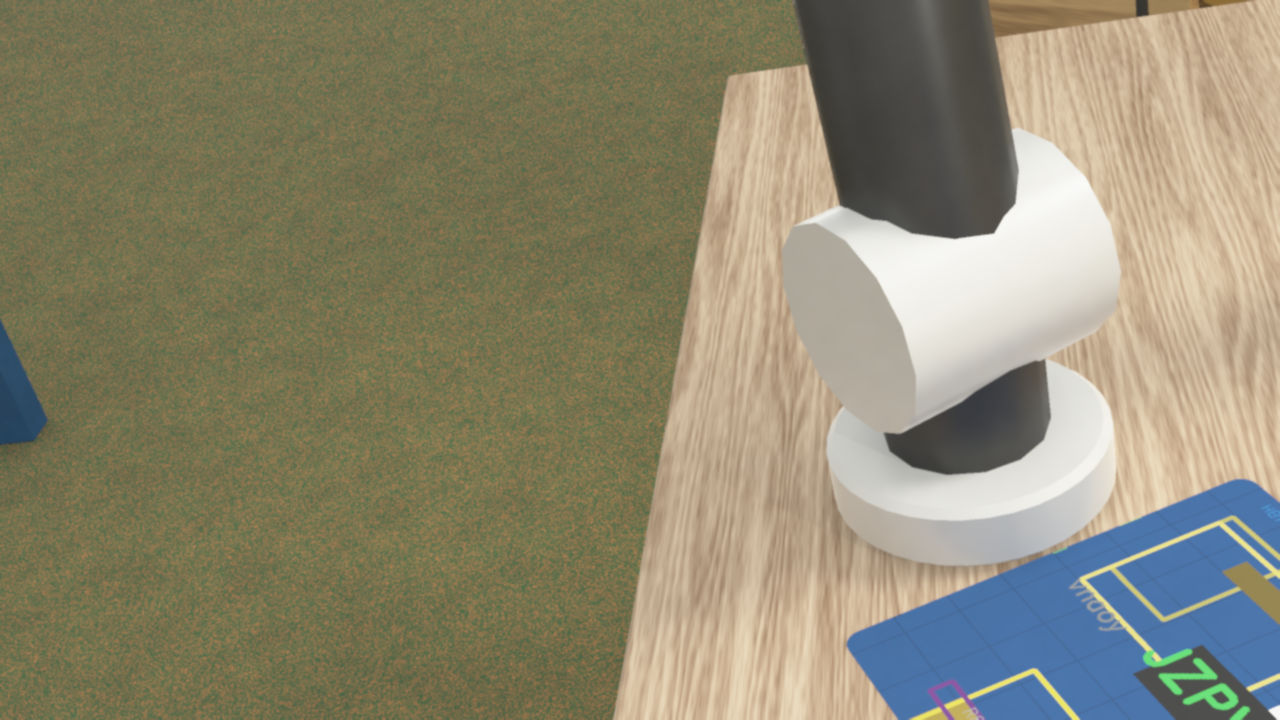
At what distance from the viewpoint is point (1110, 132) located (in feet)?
3.721

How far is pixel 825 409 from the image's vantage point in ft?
3.079

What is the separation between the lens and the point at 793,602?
2.667 ft

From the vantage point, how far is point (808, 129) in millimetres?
1230

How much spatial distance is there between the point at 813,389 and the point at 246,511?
4.281ft

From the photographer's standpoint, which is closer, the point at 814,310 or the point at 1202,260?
the point at 814,310

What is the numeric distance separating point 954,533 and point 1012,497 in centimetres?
3.1

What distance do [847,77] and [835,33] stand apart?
20 mm

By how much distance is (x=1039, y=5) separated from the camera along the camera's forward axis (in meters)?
1.691

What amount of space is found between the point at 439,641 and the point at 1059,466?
3.736 ft

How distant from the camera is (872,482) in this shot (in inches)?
32.24

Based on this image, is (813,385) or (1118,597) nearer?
(1118,597)

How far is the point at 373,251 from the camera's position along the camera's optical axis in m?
2.636

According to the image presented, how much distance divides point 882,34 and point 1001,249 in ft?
0.365

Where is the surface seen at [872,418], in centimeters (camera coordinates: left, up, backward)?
(-10.7, -2.7, -79.6)

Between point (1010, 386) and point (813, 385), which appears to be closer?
point (1010, 386)

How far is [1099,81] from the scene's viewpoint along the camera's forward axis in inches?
47.21

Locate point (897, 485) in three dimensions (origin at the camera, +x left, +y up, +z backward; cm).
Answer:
(-12.1, -5.9, -81.3)

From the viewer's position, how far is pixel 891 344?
2.453 feet

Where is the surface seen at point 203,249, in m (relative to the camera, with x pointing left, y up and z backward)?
(0.696, 0.176, -2.766)

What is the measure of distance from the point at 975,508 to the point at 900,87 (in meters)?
0.199
